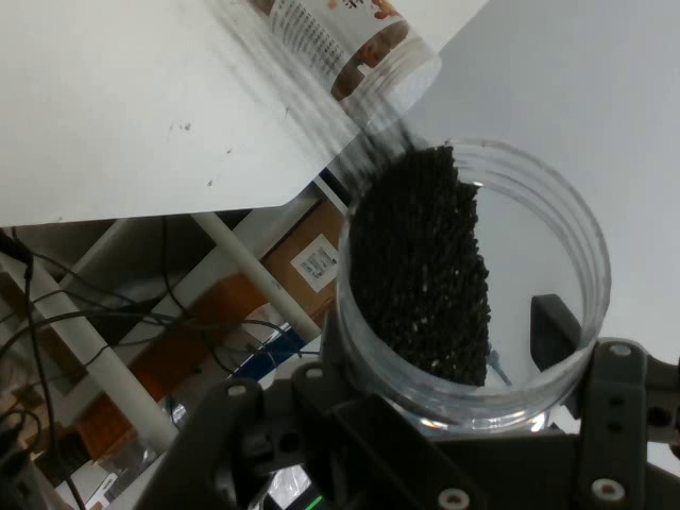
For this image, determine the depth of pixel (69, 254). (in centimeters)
149.7 cm.
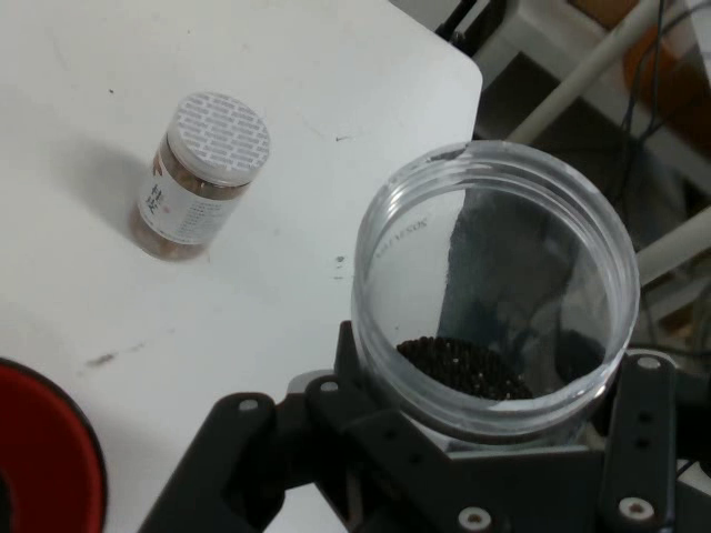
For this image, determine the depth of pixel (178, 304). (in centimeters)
48.6 cm.
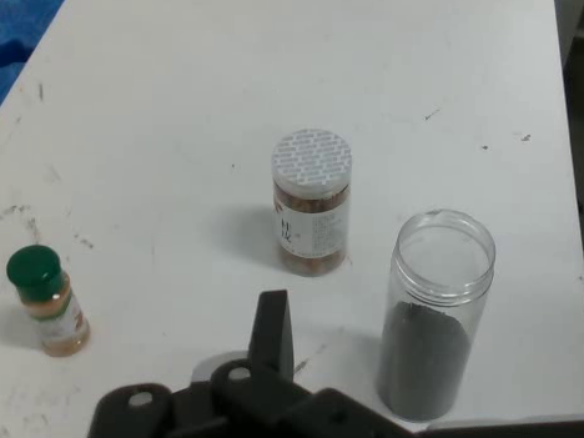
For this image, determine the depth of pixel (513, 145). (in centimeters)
75.9 cm.
